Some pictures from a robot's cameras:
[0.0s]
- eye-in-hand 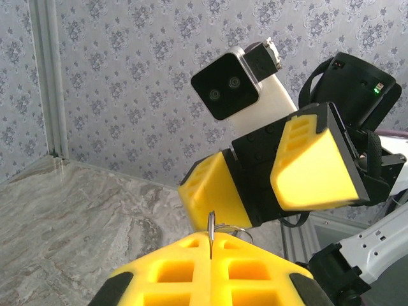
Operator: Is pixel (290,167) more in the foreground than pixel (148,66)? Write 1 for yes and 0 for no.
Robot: 1
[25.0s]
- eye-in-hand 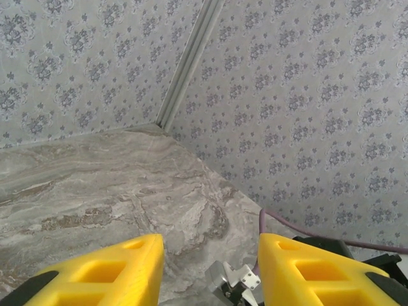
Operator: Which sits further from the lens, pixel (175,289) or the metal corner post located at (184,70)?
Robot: The metal corner post located at (184,70).
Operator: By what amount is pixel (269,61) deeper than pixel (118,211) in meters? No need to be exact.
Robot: 0.21 metres.
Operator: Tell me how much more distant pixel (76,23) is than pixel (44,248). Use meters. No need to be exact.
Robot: 0.11 metres.
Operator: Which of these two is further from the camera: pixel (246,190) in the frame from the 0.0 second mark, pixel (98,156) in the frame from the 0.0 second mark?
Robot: Pixel (98,156) in the frame from the 0.0 second mark.
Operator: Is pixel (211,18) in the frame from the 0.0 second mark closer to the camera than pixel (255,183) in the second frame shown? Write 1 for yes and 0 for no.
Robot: 1
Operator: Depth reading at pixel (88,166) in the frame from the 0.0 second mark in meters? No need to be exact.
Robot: 0.74 metres.
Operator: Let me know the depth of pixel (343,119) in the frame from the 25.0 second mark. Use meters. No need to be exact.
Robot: 0.65 metres.
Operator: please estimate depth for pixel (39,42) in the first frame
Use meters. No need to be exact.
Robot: 0.63 metres.
